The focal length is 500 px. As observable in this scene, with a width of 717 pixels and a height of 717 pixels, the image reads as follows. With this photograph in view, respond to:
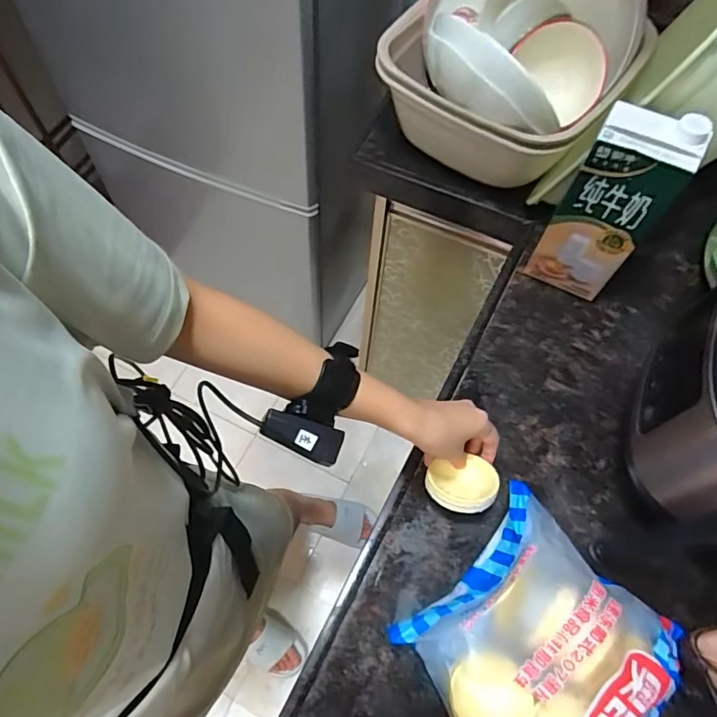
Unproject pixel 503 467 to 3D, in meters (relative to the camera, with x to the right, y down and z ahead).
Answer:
(0.156, 0.123, 0.551)

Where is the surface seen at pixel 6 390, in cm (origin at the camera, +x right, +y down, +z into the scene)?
(-13.4, 1.3, 18.0)

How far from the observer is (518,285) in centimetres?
65.7

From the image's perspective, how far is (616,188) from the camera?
0.534 m

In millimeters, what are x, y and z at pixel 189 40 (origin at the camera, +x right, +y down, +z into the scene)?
(-245, -443, 762)

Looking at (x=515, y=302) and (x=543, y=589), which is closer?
(x=543, y=589)

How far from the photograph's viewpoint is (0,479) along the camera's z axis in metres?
0.169

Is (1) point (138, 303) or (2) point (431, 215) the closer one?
(1) point (138, 303)

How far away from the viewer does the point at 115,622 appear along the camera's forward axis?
0.243m

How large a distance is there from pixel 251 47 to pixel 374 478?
0.910m

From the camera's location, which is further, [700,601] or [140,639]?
[700,601]

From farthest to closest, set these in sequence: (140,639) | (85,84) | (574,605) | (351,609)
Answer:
(85,84), (351,609), (574,605), (140,639)

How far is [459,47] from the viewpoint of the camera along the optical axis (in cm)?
60.3

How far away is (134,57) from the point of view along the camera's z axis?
0.819m

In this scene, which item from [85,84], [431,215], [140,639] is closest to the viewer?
[140,639]

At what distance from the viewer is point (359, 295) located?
1.425 metres

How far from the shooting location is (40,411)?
190 mm

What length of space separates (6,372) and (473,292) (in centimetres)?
77.2

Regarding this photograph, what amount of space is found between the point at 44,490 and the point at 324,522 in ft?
3.490

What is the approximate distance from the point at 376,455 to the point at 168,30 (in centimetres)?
93.2

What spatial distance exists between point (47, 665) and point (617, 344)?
638 millimetres

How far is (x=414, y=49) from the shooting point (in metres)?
0.718

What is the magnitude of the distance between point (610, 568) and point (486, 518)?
0.129 m
